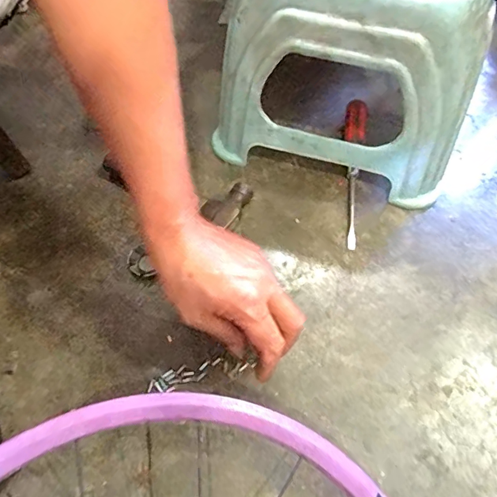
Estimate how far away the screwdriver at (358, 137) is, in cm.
52.5
